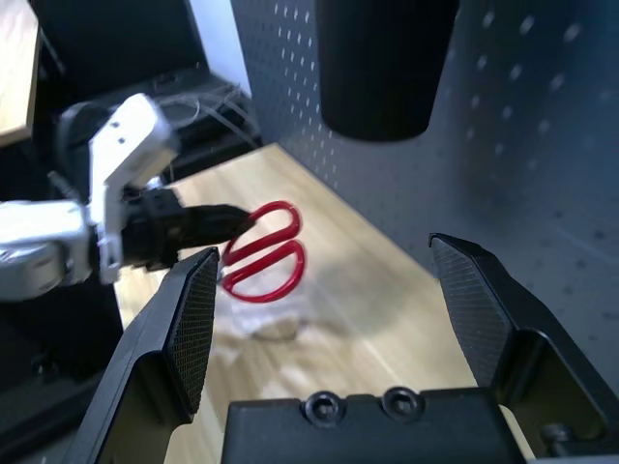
(1) Which sits further from the lens, pixel (71,307) or pixel (320,283)?
Solution: Pixel (71,307)
(2) Can you tell how far pixel (311,248) is from the camera, in cm?
Solution: 41.0 centimeters
(3) Pixel (427,234) is how far from the camera, in cm?
Solution: 34.1 centimeters
(4) Let me know the depth of pixel (420,166). (Unit: cm)
Solution: 30.9 centimeters
(5) For this image, determine the depth of pixel (281,370). (Unit: cm)
Solution: 31.2 centimeters
(6) Looking at this photo, what's the depth of pixel (339,420), in cm?
Solution: 6.1 centimeters
